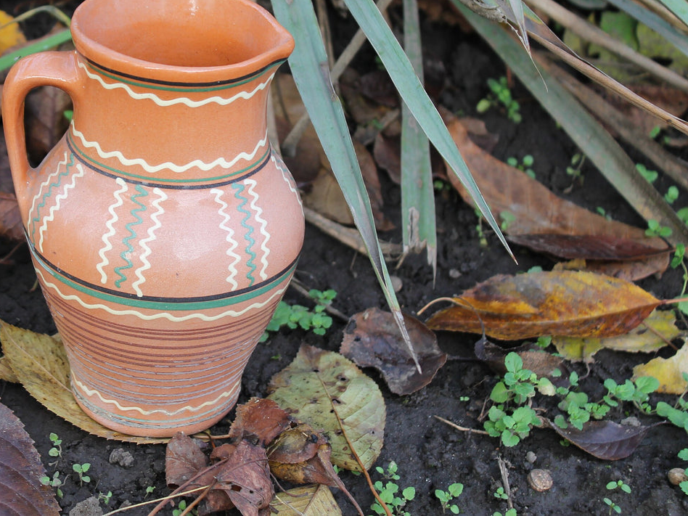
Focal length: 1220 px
What's the camera's distance to the spot at pixel <191, 48>?
=> Approx. 481 mm
which is nearer, the large dead leaf at <548, 306> or the jug rim
=> The jug rim
Estimate the real-world distance between the terracotta pottery jug at <160, 201> and the jug rim at <177, 70>.
=> Approx. 50 mm
So which is further, the spot at pixel <96, 145> or the long yucca leaf at <416, 151>?
=> The long yucca leaf at <416, 151>
Depth estimate for the terracotta pottery jug at <160, 201>, please.
=> Approx. 438 mm
How far are the long yucca leaf at <416, 151> and the large dead leaf at <548, 306> from each other?
=> Approx. 93 mm
How far does the spot at pixel <435, 67> lie from the point of view of this shot?
=> Approx. 677 mm
How far is the spot at pixel <51, 102> from where the picture was taken?
=> Approx. 599 mm
